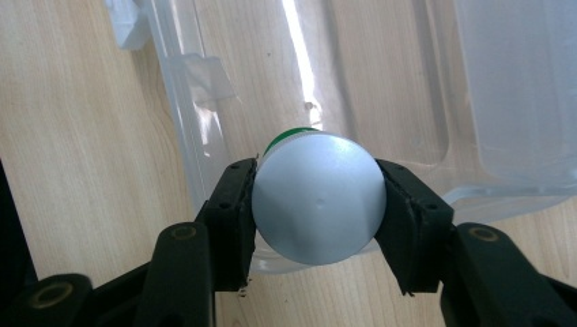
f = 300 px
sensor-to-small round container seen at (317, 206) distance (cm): 8.6
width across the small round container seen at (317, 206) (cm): 4.0
